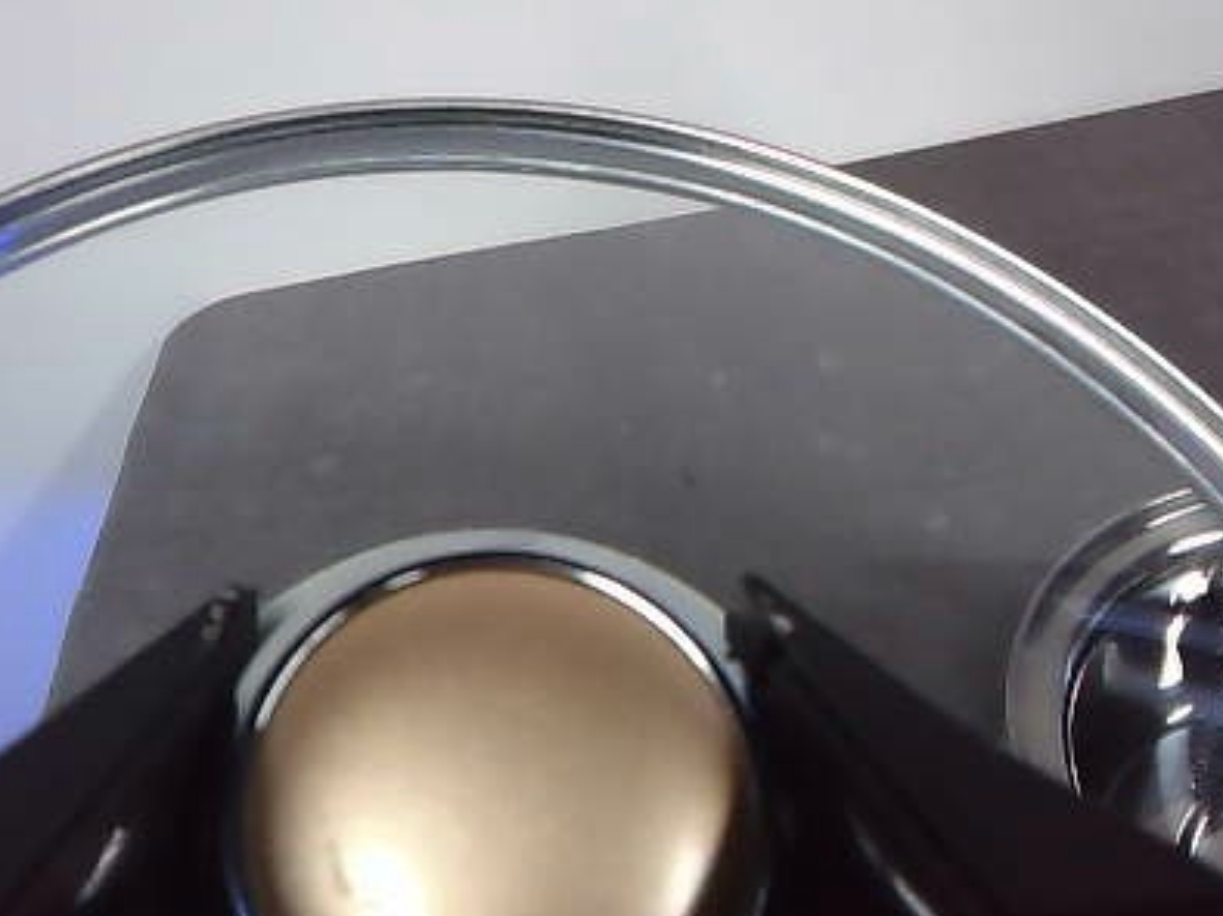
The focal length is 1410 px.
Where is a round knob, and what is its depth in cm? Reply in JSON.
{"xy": [504, 830], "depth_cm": 10.0}
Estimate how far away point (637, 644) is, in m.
0.107
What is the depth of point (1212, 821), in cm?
41.3
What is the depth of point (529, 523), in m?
0.727
